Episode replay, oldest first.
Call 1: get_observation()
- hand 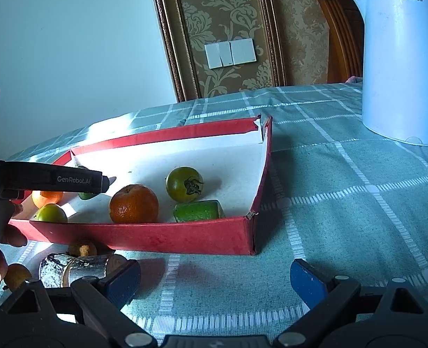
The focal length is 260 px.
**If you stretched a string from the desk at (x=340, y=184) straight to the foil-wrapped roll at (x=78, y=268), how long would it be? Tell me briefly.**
Looks like 0.227 m.

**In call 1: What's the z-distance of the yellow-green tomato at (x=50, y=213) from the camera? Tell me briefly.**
0.225 m or so.

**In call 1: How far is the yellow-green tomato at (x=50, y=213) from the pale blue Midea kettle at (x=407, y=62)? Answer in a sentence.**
I'd say 0.449 m.

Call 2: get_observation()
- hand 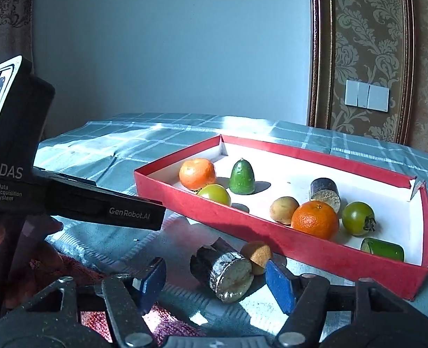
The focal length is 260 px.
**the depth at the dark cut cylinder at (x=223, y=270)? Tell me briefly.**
Roughly 0.153 m.

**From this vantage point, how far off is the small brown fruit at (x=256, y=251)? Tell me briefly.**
Estimated at 0.185 m.

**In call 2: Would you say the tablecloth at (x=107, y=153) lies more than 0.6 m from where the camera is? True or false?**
false

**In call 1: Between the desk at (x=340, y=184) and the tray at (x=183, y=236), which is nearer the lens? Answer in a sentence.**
That would be the tray.

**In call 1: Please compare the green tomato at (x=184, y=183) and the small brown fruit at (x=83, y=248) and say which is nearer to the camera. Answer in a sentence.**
The small brown fruit is closer to the camera.

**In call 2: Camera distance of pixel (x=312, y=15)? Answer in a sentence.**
The depth is 0.709 m.

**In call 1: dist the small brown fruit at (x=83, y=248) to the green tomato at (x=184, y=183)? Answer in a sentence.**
The distance is about 0.103 m.

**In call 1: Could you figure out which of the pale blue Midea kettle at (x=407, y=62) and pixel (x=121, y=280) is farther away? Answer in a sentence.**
That would be the pale blue Midea kettle at (x=407, y=62).

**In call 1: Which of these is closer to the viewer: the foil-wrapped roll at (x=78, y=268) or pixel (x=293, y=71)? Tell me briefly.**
The foil-wrapped roll at (x=78, y=268).

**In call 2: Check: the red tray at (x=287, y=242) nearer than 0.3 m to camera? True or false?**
true

